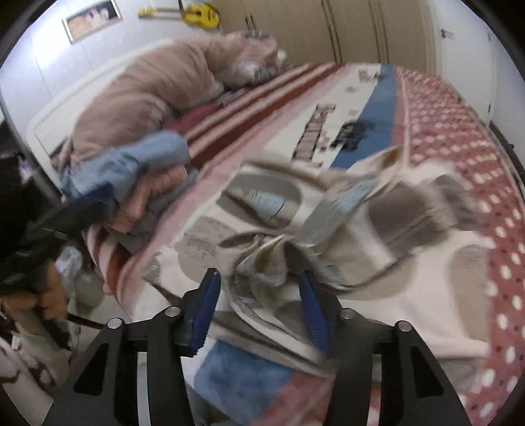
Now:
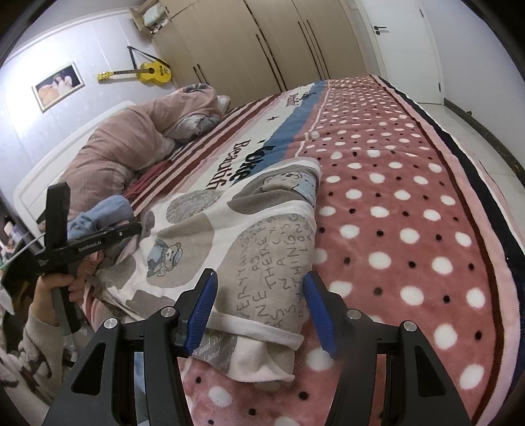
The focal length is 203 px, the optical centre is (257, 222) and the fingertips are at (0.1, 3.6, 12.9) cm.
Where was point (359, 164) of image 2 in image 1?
[470, 185]
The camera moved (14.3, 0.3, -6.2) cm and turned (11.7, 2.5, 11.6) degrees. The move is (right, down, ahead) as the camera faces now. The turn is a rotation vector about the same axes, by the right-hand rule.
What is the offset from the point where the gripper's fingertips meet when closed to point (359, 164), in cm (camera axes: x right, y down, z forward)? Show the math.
Match in image 1: (470, 185)
Lens distortion: too large to triangulate
Estimated depth ≈ 24.8 cm
Right of the camera ≈ 14.2 cm
Down from the camera ≈ -8.1 cm
Offset = (right, down, depth) - fingertips = (14.2, -8.1, 24.8) - (0.1, 3.6, 12.9) = (14.1, -11.7, 11.9) cm
Between the fingers? no
